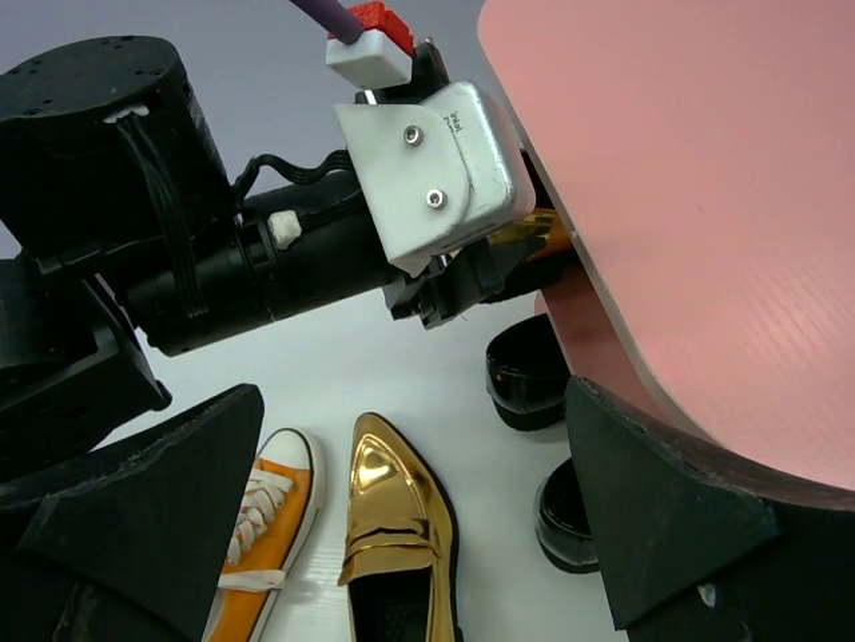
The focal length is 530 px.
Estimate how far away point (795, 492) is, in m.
0.07
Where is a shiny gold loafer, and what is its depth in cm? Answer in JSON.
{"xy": [398, 571], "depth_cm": 44.1}
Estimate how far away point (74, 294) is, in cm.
18.5
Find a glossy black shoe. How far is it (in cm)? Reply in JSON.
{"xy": [527, 367], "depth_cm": 45.9}
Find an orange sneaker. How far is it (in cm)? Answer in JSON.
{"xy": [281, 504], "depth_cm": 53.1}
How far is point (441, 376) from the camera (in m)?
0.61
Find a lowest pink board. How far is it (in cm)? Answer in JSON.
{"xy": [690, 123], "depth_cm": 23.1}
